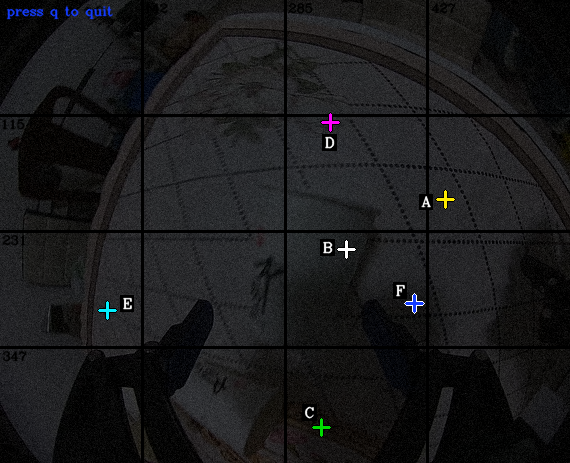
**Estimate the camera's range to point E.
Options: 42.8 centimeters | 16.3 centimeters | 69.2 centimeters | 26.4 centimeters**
26.4 centimeters

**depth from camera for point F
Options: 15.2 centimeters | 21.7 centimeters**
15.2 centimeters

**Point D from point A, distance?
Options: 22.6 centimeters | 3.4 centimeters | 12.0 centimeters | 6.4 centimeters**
12.0 centimeters

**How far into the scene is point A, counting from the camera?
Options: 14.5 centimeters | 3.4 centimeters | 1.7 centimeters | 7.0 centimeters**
14.5 centimeters

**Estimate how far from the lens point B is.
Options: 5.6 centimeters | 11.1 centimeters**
11.1 centimeters

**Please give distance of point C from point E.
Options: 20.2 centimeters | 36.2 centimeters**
36.2 centimeters

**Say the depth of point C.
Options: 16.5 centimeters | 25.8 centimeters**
16.5 centimeters

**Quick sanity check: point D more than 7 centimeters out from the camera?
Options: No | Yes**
Yes

